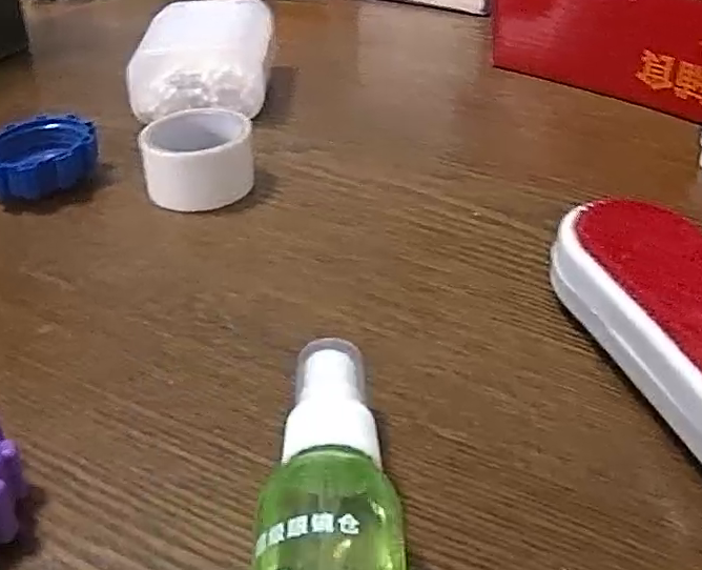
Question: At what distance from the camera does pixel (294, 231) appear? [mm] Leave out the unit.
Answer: 290

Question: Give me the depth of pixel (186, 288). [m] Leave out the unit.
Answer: 0.262

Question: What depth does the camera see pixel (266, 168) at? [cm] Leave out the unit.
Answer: 33.0

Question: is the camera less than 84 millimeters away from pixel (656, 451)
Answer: nope

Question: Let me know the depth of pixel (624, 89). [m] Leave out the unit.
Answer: 0.404

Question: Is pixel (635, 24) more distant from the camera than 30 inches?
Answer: nope

